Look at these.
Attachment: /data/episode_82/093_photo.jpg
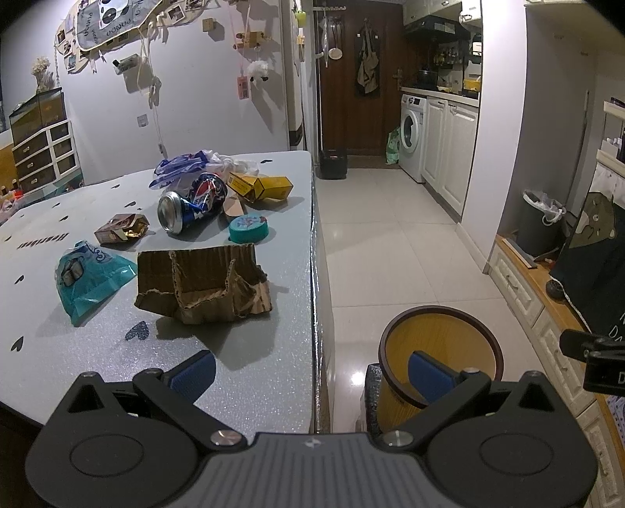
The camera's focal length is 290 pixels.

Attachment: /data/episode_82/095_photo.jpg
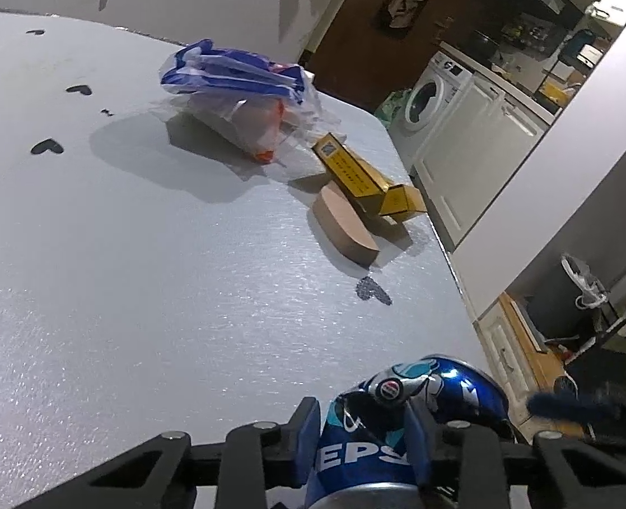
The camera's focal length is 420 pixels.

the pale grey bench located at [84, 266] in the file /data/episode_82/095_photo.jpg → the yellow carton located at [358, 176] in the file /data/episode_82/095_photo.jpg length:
0.223 m
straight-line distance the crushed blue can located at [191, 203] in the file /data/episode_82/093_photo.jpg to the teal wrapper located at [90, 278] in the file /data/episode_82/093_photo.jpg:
0.163 m
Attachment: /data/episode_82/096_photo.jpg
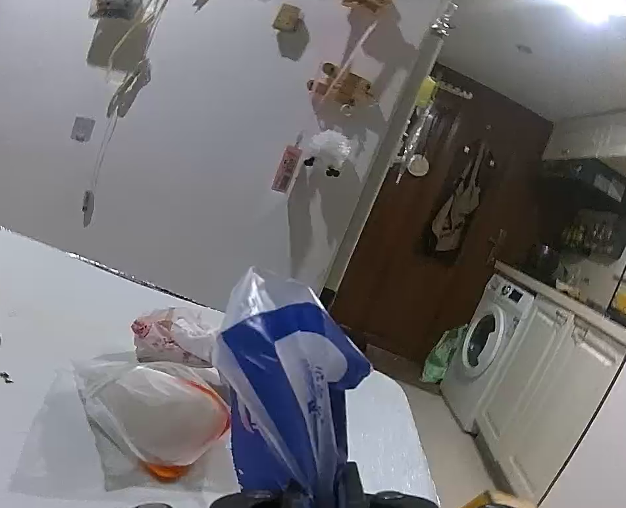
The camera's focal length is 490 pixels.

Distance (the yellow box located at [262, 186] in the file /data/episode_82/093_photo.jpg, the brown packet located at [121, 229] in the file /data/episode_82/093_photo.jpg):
0.216 m
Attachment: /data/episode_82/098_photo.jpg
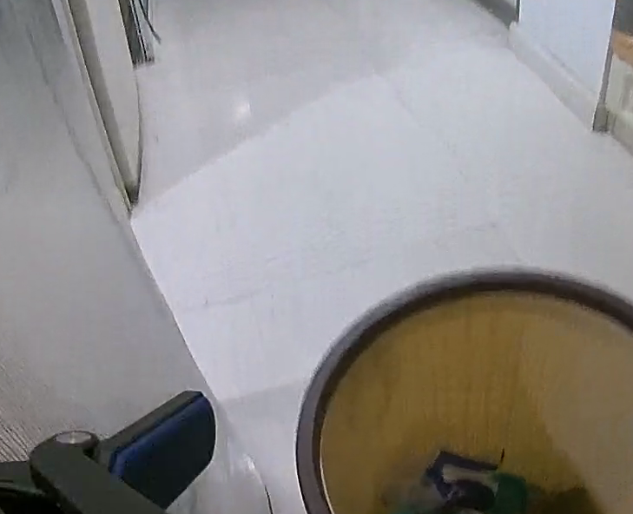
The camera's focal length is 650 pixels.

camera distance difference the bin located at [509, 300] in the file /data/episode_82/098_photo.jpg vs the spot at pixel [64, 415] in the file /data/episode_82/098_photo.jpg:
0.133 m
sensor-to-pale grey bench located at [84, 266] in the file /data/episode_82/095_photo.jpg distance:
0.197 m
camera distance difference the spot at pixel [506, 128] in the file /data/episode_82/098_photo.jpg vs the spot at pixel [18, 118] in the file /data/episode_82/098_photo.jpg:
1.104 m
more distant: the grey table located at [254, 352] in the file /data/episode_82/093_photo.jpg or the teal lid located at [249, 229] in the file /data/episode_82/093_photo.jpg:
the teal lid
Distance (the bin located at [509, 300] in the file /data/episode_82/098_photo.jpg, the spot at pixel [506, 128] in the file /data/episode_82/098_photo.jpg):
1.101 m
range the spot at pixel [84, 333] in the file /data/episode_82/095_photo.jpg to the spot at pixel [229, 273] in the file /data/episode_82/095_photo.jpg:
0.093 m
